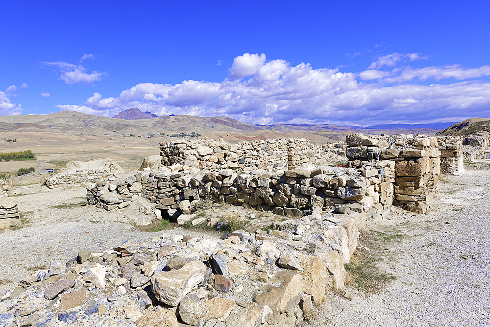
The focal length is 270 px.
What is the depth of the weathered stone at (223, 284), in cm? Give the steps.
Edges: (222, 274), (222, 291)
Actual span ≈ 17.5 cm
Span in pixels = 291 − 274 = 17 px
Depth = focal length × actual span / span in pixels = 270 × 17.5 / 17 = 277.9 cm
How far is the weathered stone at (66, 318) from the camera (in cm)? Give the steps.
Edges: (58, 318), (78, 316)
Actual span ≈ 17.4 cm
Span in pixels = √((78 − 58)² + (318 − 316)²) = 20 px
Depth = focal length × actual span / span in pixels = 270 × 17.4 / 20 = 234.9 cm
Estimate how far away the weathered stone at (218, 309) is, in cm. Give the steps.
Edges: (205, 306), (234, 306)
Actual span ≈ 27.7 cm
Span in pixels = 234 − 205 = 29 px
Depth = focal length × actual span / span in pixels = 270 × 27.7 / 29 = 257.9 cm
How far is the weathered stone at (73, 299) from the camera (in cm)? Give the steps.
Edges: (59, 308), (87, 298)
Actual span ≈ 28.6 cm
Span in pixels = √((87 − 59)² + (308 − 298)²) = 30 px
Depth = focal length × actual span / span in pixels = 270 × 28.6 / 30 = 257.4 cm
